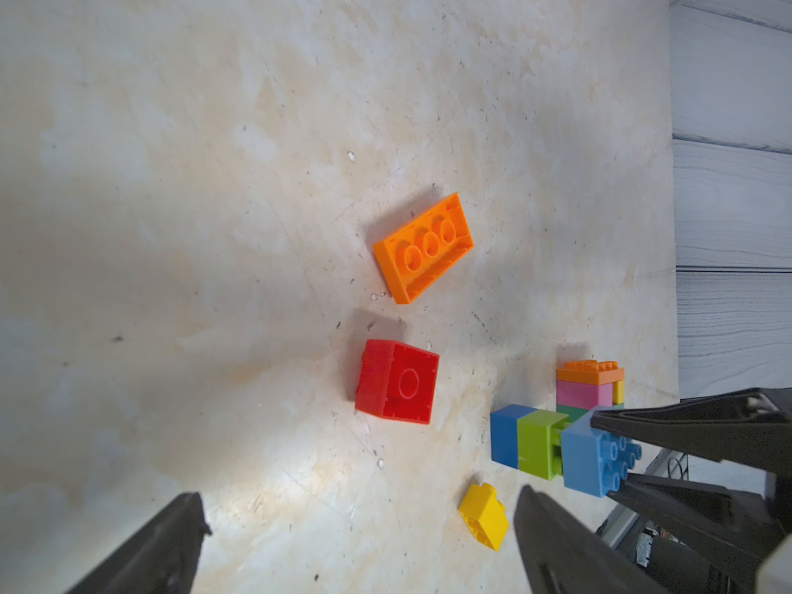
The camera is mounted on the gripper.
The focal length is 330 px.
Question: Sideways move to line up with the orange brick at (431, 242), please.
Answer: Close to 1.7 inches right.

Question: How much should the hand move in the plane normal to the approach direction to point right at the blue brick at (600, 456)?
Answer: The sideways and vertical offset from the gripper's axis to the blue brick at (600, 456) is 5.3 inches right and 2.3 inches down.

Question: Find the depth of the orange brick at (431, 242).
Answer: Depth: 7.0 inches.

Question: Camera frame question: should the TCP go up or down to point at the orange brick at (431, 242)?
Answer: Up in the wrist-cam view.

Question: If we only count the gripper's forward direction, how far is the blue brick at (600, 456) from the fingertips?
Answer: Something like 2.6 inches.

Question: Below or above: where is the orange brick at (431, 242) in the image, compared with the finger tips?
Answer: In the image, the orange brick at (431, 242) is above the finger tips.

